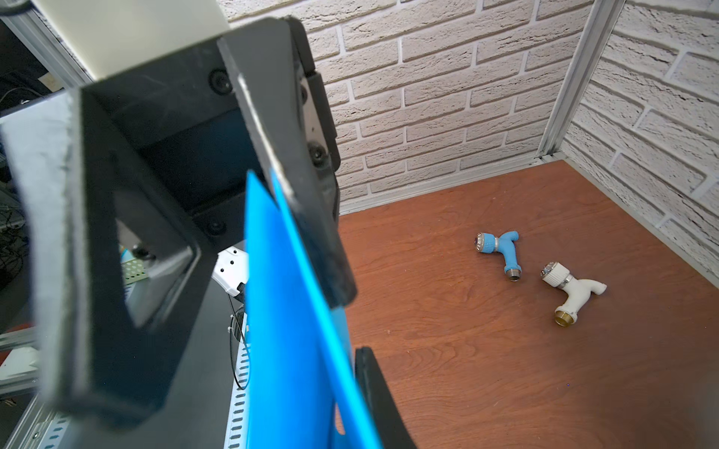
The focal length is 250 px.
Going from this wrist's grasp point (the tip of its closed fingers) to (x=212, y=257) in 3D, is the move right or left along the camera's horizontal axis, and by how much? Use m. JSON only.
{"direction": "left", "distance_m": 0.057}

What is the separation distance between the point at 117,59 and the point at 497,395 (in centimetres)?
51.8

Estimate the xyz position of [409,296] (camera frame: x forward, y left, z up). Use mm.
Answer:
(503, -123, -140)

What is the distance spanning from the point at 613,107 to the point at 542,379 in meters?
0.55

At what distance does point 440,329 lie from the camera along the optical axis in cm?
45.3

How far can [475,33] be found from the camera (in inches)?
20.01

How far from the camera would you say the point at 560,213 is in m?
0.55

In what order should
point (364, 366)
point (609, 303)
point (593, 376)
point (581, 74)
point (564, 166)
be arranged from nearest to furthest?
point (364, 366) → point (593, 376) → point (609, 303) → point (581, 74) → point (564, 166)

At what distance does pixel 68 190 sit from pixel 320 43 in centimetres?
54.2

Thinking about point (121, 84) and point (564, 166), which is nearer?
point (121, 84)

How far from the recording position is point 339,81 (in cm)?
54.1

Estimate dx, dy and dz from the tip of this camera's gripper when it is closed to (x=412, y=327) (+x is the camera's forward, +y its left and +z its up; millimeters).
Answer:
(370, -119, -133)

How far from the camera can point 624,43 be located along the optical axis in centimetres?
48.8

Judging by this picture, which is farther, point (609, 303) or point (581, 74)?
point (581, 74)

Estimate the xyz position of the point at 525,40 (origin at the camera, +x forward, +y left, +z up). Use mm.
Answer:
(527, -374, 352)

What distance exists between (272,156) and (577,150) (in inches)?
33.14

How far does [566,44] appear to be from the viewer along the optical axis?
54.1 cm

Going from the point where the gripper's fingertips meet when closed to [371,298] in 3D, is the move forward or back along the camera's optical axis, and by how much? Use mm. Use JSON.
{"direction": "forward", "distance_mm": 421}

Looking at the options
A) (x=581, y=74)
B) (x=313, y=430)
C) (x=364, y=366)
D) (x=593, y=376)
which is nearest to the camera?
(x=313, y=430)

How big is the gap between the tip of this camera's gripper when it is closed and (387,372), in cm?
38.8

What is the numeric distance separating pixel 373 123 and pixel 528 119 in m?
0.41

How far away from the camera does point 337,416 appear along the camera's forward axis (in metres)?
0.09

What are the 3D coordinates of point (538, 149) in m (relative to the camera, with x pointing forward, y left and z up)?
(0.704, -0.535, 0.186)

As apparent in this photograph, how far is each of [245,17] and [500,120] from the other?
0.62 meters

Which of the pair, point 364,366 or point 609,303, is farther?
point 609,303

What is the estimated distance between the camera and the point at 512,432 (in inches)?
13.84

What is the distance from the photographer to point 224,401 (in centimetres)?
45.4
